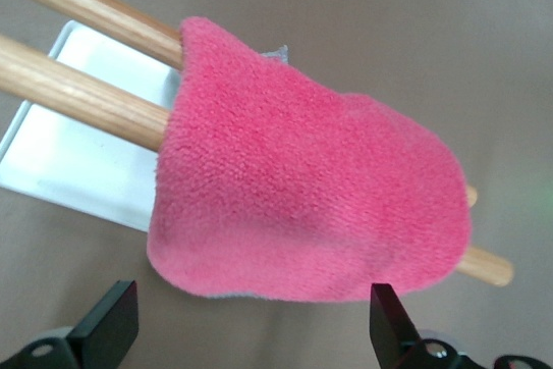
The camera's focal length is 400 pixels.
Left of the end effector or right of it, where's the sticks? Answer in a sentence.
For the sticks, it's left.
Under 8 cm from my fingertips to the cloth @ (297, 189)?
Yes.
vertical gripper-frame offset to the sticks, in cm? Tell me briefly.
Just 8.4 cm up.
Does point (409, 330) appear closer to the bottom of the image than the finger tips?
Yes.
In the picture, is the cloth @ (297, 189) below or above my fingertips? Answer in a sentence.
The cloth @ (297, 189) appears above the fingertips in the picture.
